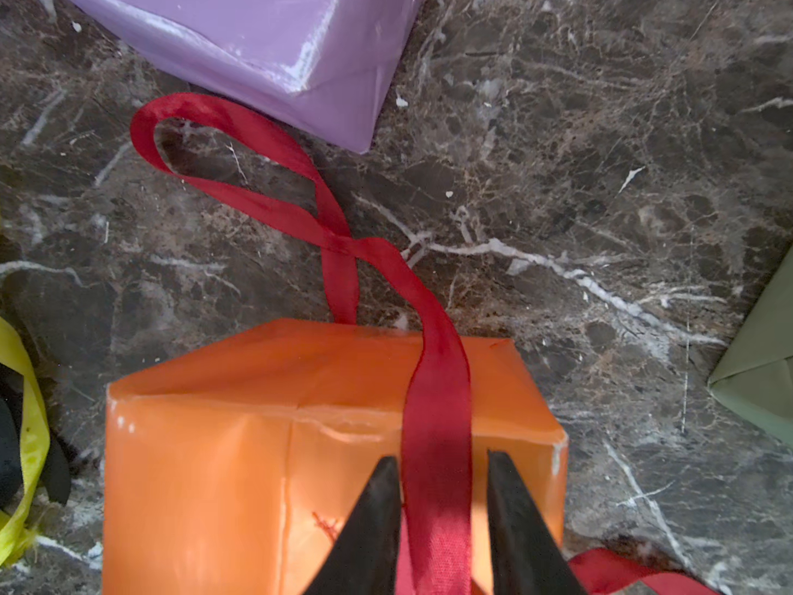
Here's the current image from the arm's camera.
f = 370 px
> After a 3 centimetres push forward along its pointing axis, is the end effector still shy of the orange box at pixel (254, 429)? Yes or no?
no
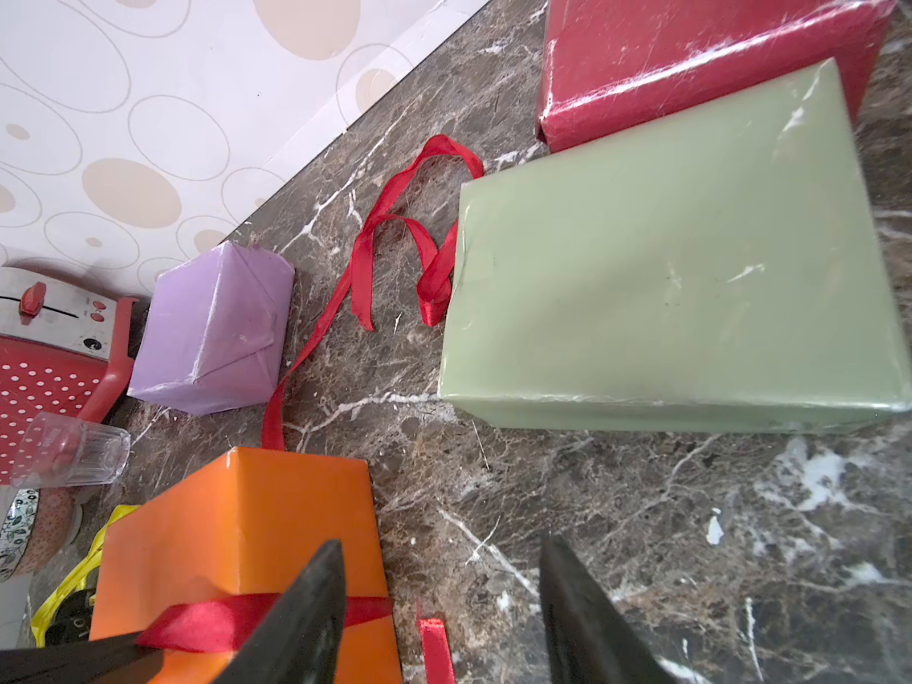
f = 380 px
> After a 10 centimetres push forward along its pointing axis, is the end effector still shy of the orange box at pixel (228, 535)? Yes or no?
no
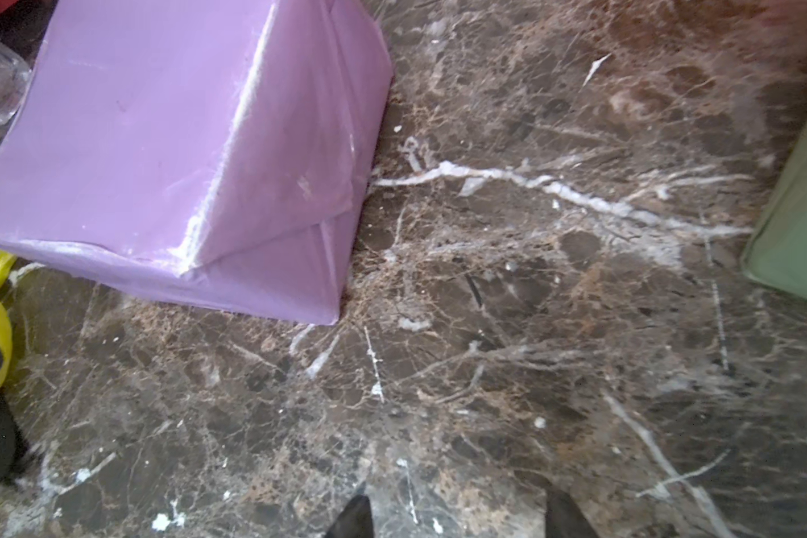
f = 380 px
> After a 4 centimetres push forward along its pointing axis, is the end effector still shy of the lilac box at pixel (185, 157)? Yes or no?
yes
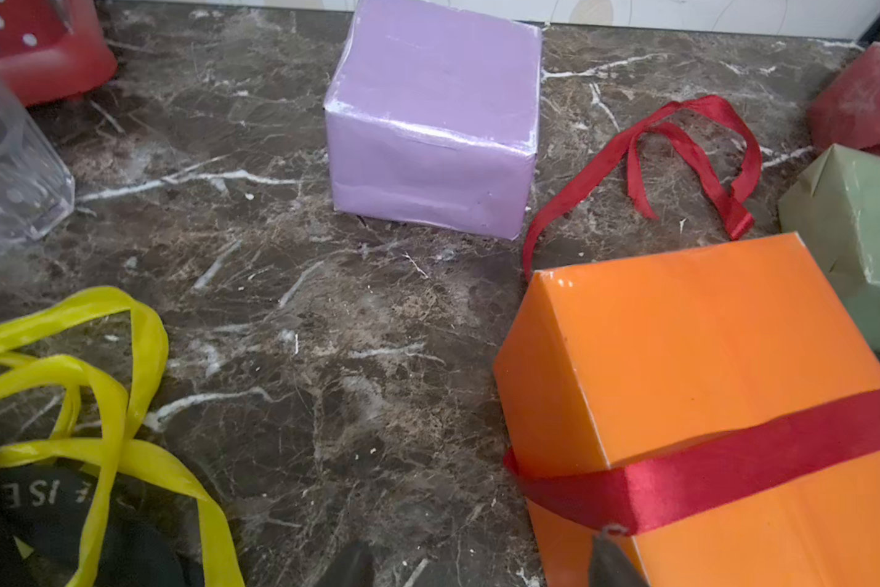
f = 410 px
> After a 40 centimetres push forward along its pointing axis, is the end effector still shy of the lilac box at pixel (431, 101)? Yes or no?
no
